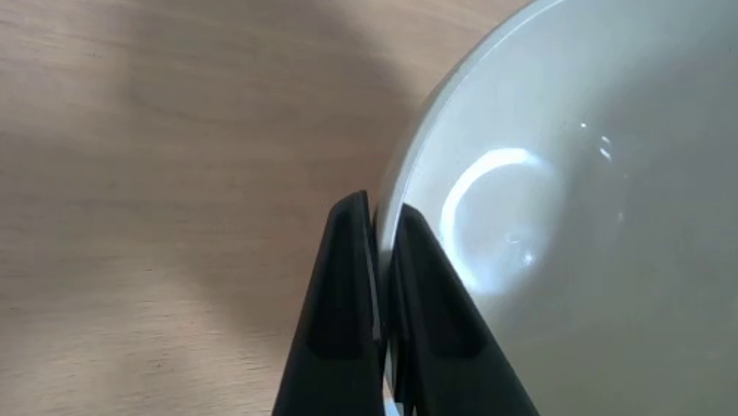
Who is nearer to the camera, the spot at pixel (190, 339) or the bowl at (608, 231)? the spot at pixel (190, 339)
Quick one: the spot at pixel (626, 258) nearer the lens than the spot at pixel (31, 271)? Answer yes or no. no
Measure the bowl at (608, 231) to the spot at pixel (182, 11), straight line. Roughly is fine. 17 centimeters
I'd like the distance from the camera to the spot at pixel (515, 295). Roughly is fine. 19 centimeters
